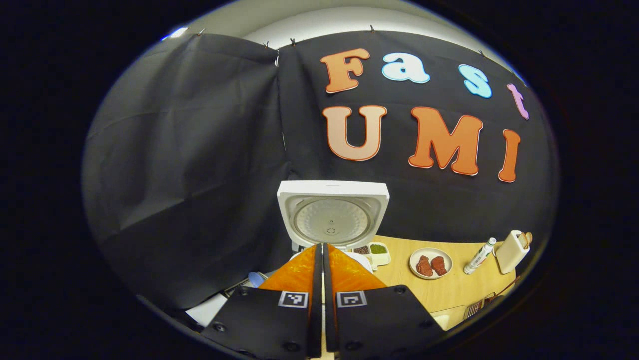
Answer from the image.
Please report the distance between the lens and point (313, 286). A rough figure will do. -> Approximately 7 cm.
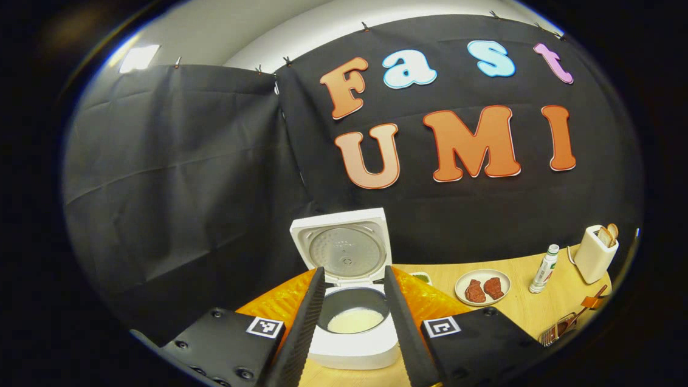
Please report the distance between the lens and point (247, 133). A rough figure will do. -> Approximately 84 cm.
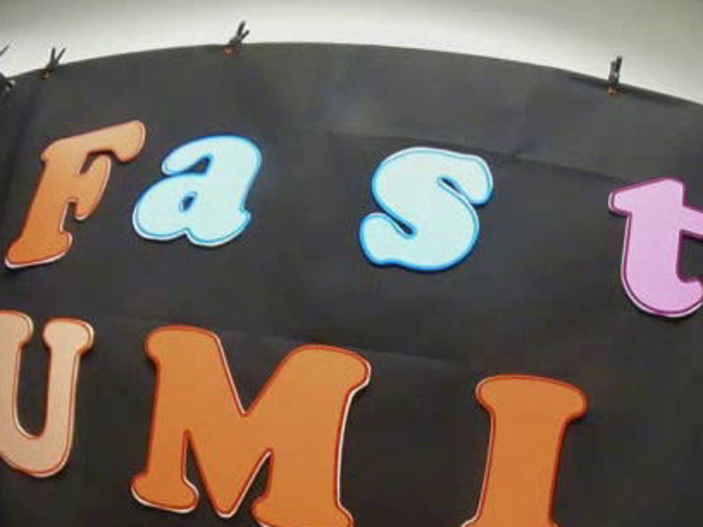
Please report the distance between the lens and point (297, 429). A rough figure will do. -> Approximately 77 cm.
